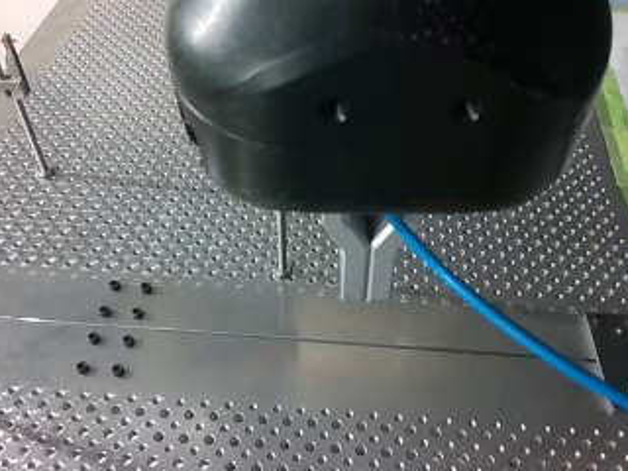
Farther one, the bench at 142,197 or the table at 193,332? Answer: The bench
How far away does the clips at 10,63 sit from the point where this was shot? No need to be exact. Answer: 57cm
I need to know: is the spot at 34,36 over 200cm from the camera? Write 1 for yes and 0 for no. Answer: 0
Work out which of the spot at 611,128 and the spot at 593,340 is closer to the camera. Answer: The spot at 593,340
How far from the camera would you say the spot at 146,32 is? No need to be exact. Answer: 91cm
